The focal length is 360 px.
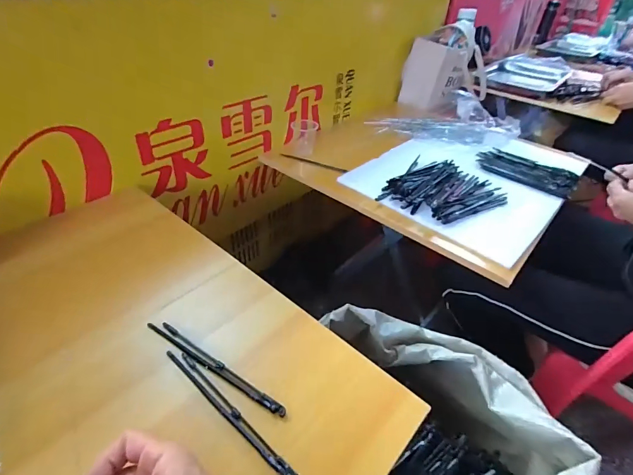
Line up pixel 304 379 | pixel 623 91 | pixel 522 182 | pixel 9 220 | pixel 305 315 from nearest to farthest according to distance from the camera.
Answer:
pixel 304 379, pixel 305 315, pixel 9 220, pixel 522 182, pixel 623 91

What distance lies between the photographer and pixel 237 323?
0.425m

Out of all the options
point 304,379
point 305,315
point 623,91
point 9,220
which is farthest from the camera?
point 623,91

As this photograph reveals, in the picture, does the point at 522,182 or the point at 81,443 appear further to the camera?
the point at 522,182

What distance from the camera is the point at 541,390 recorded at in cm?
69.7

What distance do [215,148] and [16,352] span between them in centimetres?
49.0

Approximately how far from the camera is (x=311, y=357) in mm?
388

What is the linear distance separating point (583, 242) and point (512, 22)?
149.1 cm

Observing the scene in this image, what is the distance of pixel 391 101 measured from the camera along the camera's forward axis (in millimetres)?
1197

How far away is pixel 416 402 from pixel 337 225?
0.868 meters

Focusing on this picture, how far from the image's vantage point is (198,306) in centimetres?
44.0

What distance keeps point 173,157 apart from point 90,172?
0.144 metres

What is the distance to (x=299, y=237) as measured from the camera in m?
1.178

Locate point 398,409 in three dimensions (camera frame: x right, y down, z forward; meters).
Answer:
(0.080, 0.167, 0.348)

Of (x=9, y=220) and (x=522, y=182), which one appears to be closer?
(x=9, y=220)

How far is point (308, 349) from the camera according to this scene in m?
0.395

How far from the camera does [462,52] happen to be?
1035mm

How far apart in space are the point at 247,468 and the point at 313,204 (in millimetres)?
928

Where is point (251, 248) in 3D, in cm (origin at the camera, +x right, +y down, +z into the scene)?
(-19.7, 3.3, 108.2)

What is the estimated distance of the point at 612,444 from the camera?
795 millimetres

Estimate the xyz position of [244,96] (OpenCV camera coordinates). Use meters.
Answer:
(-0.148, -0.287, 0.732)

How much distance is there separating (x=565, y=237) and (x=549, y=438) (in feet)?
1.382
